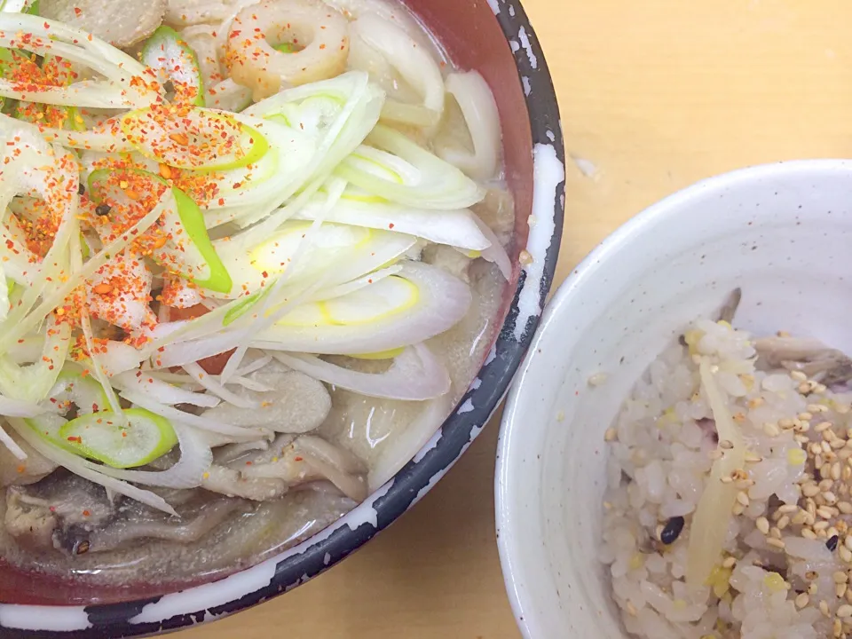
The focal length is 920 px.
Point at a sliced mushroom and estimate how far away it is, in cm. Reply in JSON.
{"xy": [287, 469], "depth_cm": 19.3}
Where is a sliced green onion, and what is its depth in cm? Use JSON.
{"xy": [180, 234], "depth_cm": 18.6}
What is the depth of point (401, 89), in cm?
21.6
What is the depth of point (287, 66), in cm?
19.9
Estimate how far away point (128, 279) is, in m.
0.19
